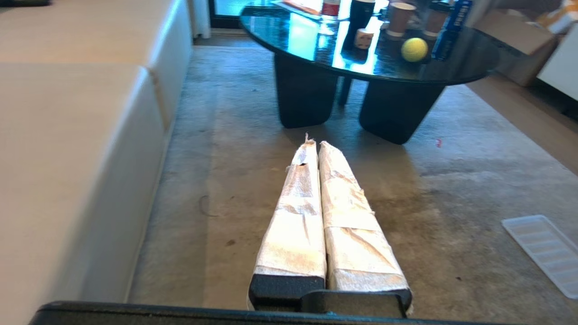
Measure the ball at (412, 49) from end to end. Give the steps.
True span ≈ 7.3 cm
Endpoints: (401, 52), (427, 47)
Span in pixels = √((427 - 401)² + (52 - 47)²) = 26 px
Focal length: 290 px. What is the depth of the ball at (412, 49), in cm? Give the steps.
Depth = focal length · true span / span in pixels = 290 · 7.3 / 26 = 81.4 cm
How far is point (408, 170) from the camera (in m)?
1.184
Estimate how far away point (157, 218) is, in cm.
91.7
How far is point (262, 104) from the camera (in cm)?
145.1
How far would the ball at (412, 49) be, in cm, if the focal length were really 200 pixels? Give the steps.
Depth = focal length · true span / span in pixels = 200 · 7.3 / 26 = 56.2 cm
